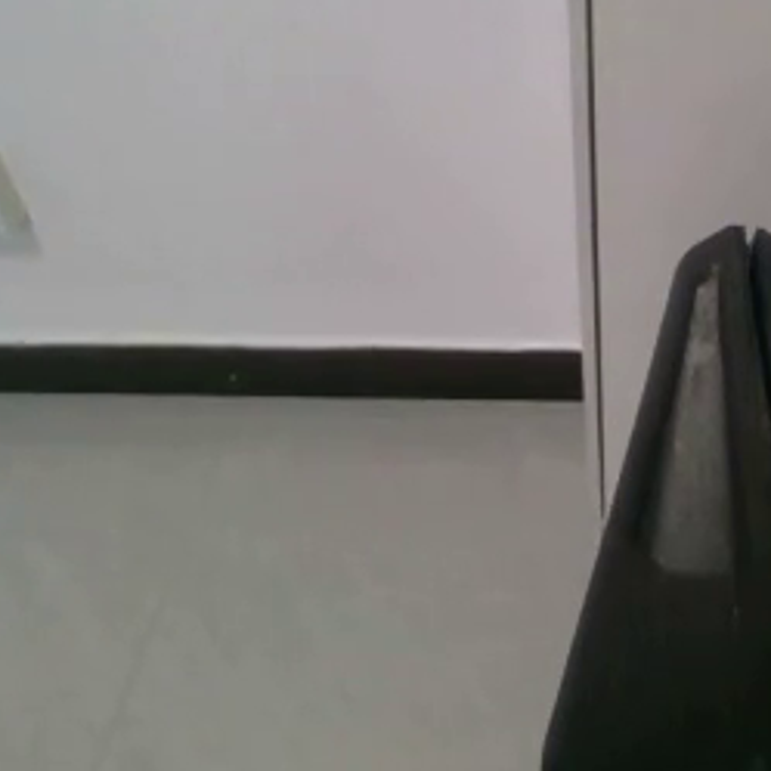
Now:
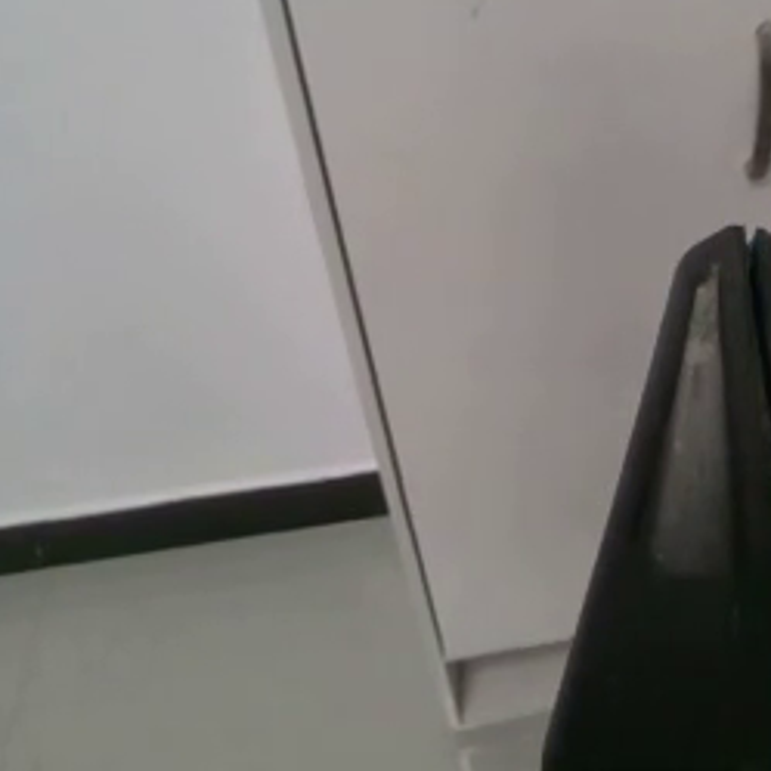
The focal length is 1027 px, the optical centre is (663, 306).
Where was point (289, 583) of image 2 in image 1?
[459, 446]
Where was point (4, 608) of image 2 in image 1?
[198, 425]
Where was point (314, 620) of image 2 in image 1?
[478, 484]
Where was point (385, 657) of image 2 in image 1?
[542, 530]
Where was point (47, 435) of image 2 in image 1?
[258, 266]
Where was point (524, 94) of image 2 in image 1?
out of view
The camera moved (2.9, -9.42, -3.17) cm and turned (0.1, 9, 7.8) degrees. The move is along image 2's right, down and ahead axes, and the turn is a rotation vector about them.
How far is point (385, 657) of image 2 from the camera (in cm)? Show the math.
In image 1: (542, 530)
Lens distortion: small
Without the rotation = (542, 530) rotated by (-0.1, -9, -7.8) degrees = (408, 564)
Shift in y = 564 - 657 = -93 px
Pixels from centre = 564 - 306 = 258 px
Depth = (focal length × move down - pixels from centre × move ahead) / shift = (1027 × (-9.42) - 258 × (-3.17)) / (-93) = (-9674.34 - (-817.86)) / (-93) = -8856.48 / (-93) = 95.2 cm
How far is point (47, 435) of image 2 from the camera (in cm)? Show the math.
In image 1: (258, 266)
Lens distortion: small
Without the rotation = (258, 266) rotated by (-0.1, -9, -7.8) degrees = (56, 336)
Shift in y = 336 - 435 = -99 px
Pixels from centre = 336 - 306 = 30 px
Depth = (focal length × move down - pixels from centre × move ahead) / shift = (1027 × (-9.42) - 30 × (-3.17)) / (-99) = (-9674.34 - (-95.1)) / (-99) = -9579.24 / (-99) = 96.8 cm
